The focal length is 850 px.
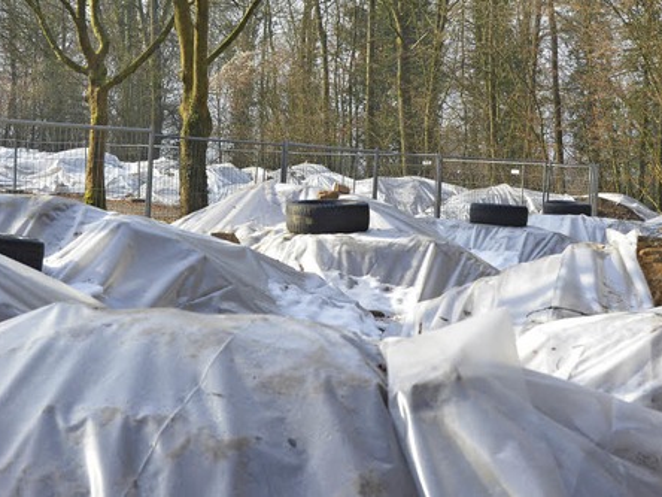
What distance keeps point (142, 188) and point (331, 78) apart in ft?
55.7

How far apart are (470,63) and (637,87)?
7.86 metres

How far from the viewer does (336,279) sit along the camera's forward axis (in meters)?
8.31

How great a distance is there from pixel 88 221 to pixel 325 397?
16.8ft

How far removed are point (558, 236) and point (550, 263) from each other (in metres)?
6.22

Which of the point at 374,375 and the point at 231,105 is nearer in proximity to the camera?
the point at 374,375

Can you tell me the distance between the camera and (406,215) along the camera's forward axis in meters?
10.6

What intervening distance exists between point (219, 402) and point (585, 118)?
2306 centimetres

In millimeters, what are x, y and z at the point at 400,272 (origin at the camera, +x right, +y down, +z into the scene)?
(702, 241, 8570)

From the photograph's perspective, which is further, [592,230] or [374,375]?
[592,230]

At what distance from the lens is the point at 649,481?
6.79 ft

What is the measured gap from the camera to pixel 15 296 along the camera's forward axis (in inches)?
144

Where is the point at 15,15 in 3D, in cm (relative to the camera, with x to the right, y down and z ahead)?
(-803, -592, 2169)

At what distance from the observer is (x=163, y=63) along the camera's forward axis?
3841 cm

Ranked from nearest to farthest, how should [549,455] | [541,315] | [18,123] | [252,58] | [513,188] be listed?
[549,455], [541,315], [18,123], [513,188], [252,58]

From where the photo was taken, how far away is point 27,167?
17.0m

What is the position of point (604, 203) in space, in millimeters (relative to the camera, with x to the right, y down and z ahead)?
(6208, -1015, 19159)

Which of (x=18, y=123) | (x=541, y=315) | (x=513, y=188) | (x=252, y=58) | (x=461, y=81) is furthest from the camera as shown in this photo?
(x=252, y=58)

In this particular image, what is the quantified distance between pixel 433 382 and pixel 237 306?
3.81m

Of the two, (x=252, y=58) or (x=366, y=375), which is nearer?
(x=366, y=375)

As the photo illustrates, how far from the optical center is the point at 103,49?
15.6 metres

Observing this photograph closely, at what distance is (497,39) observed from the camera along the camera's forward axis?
2586 centimetres

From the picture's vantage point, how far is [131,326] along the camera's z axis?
7.87ft
